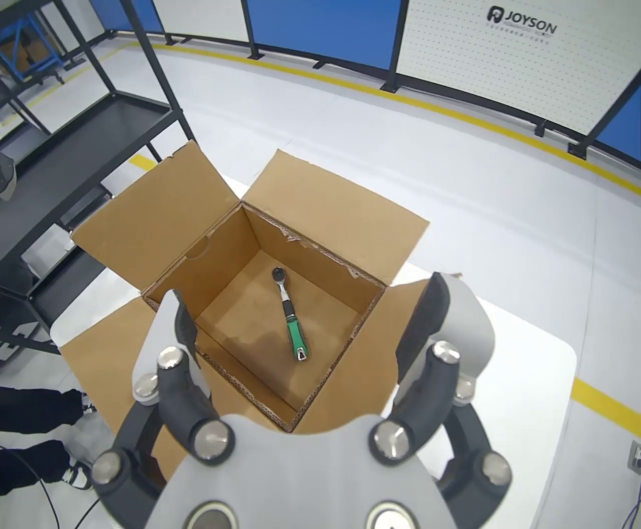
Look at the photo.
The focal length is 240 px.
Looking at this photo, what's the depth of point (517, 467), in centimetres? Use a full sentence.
Relative to the camera, point (517, 467) sits at a depth of 35.7 centimetres.
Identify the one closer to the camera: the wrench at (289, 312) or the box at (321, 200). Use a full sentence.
Of the wrench at (289, 312) and the box at (321, 200), the one in front from the camera's view is the box.
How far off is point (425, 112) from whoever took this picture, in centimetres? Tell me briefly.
Point (425, 112) sits 186.5 centimetres from the camera.
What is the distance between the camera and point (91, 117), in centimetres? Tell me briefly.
The range from the camera to point (91, 117) is 74.5 centimetres.
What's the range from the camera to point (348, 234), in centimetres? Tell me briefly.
The camera is separated from point (348, 234) by 38.0 centimetres.
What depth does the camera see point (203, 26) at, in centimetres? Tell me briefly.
Point (203, 26) appears at a camera distance of 244.8 centimetres.
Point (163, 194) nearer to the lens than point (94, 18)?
yes
